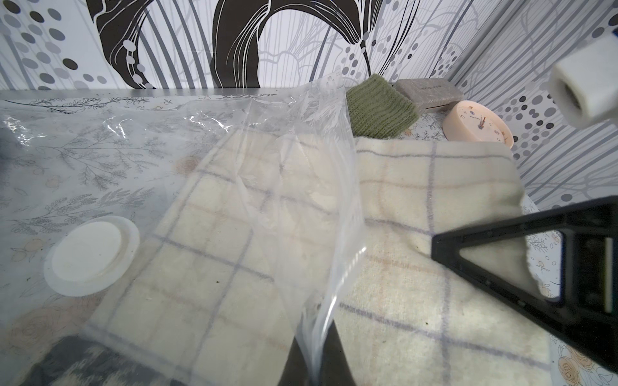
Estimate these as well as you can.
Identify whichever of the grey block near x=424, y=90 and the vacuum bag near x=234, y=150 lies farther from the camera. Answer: the grey block
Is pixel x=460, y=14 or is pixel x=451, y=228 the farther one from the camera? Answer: pixel x=460, y=14
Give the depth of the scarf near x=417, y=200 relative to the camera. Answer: 7.3 inches
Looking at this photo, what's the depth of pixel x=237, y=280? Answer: 6.9 inches
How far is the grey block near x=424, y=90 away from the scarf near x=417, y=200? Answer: 13.1 inches
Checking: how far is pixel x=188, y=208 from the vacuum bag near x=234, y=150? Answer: 3.3 inches
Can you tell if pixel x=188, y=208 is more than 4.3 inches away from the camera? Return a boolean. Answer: true
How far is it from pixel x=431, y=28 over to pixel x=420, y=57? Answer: 2.0 inches
